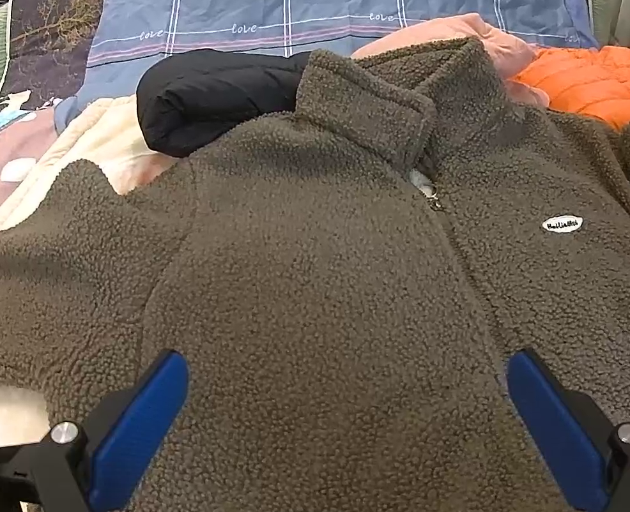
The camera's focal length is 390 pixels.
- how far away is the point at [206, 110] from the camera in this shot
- about 342 millimetres
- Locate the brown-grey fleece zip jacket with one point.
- [321, 294]
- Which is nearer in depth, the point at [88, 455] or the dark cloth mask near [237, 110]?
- I can't tell, because I don't see any dark cloth mask.
